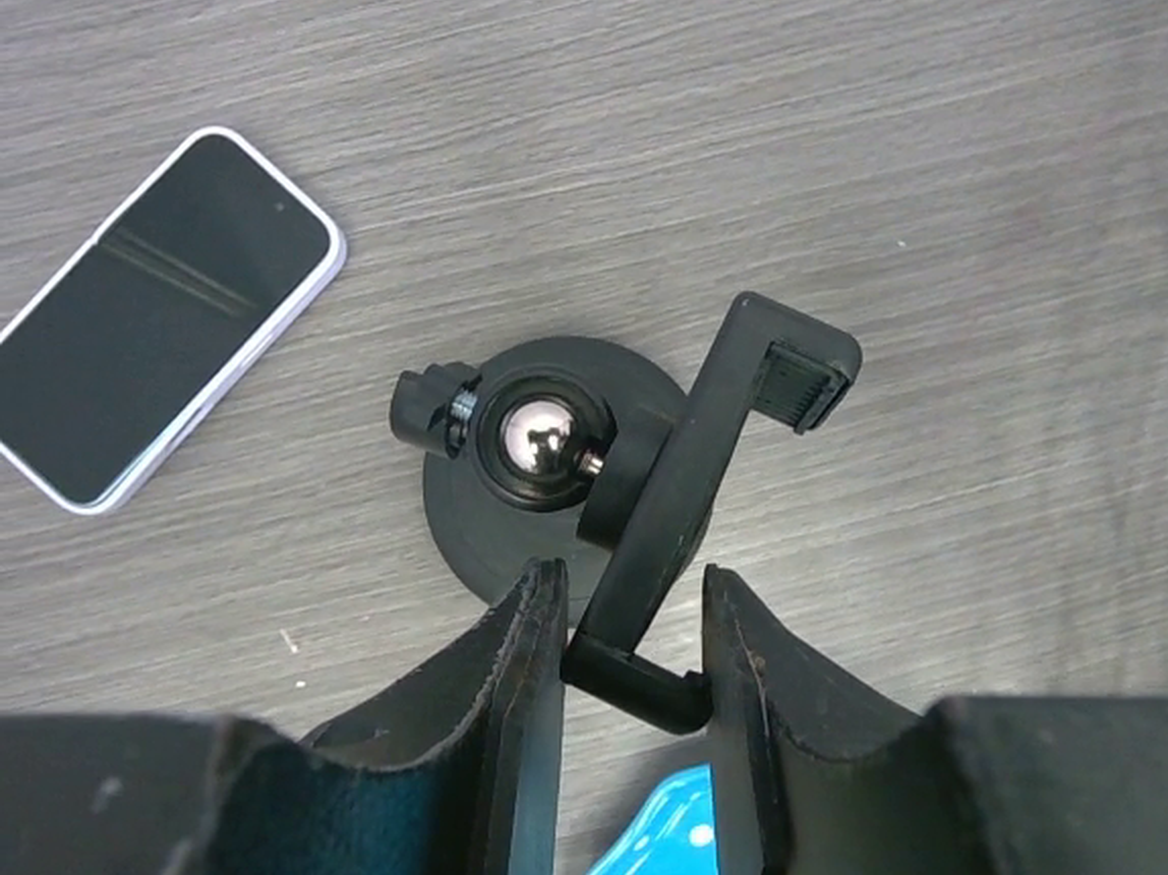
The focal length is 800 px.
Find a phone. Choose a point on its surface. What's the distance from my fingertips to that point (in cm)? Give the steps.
Where the fingertips would meet: at (635, 578), depth ≈ 14.9 cm
Phone: at (200, 267), depth ≈ 30.6 cm
Forward = object depth - fingertip depth = 30.6 - 14.9 = 15.7 cm
Right of the fingertips ≈ -17.2 cm
Down from the fingertips ≈ -10.1 cm
Straight-line distance = sqrt(forward^2 + right^2 + down^2) = sqrt(15.7^2 + (-17.2)^2 + (-10.1)^2) = 25.4 cm
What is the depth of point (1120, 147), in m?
0.328
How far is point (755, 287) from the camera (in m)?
0.323
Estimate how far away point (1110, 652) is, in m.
0.326
